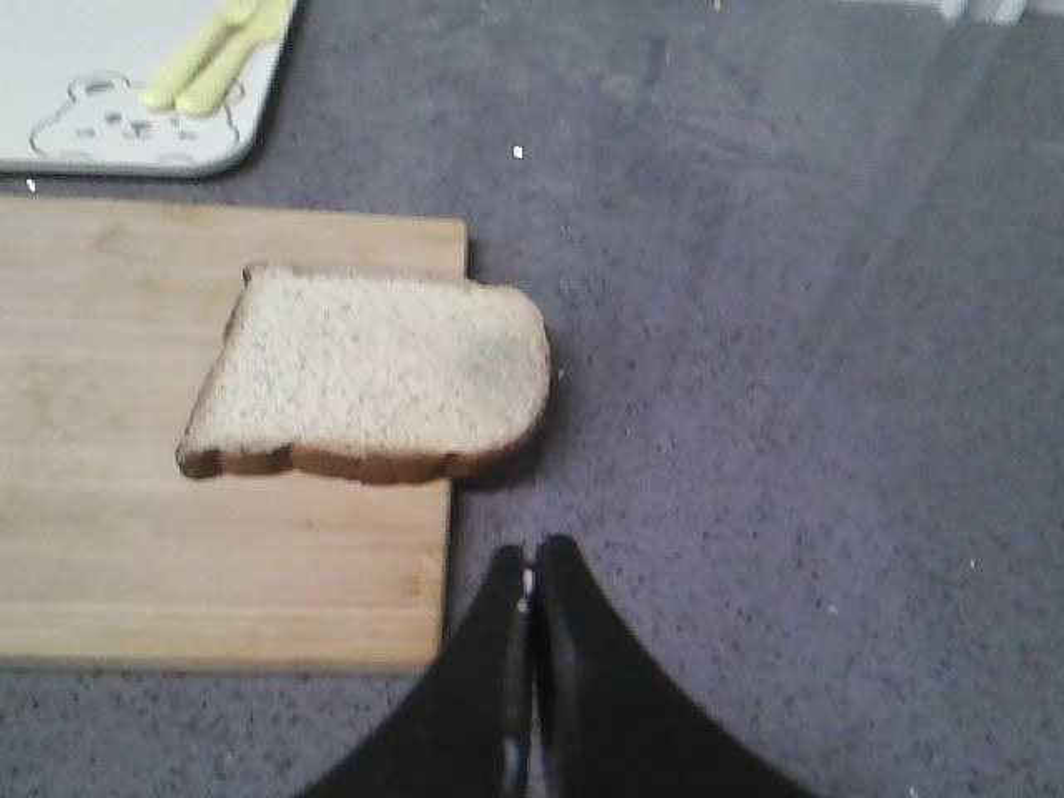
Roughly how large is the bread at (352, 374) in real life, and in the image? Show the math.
Physical size ~ 13.7 cm
Opposite edges: (210, 370), (549, 380)
Size in the image = sqrt((549 - 210)**2 + (380 - 370)**2) = 339 px
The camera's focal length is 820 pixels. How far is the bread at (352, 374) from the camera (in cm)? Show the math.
Distance from the camera = focal length * physical size / size in the image = 820 * 13.7 / 339 = 33.1 cm
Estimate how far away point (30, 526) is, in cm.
30.1
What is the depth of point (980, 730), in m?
0.293
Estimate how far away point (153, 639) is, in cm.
27.8
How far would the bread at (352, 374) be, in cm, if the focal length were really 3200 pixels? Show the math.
Distance from the camera = focal length * physical size / size in the image = 3200 * 13.7 / 339 = 129.3 cm
